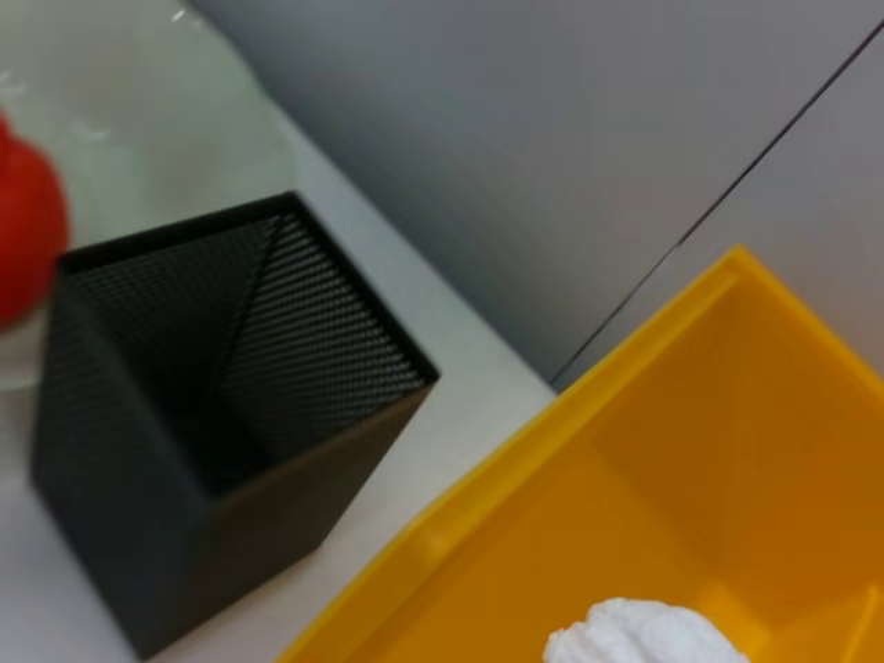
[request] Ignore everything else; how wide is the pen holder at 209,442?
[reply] about 12.4 centimeters
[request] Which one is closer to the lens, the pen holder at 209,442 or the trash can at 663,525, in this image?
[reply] the pen holder
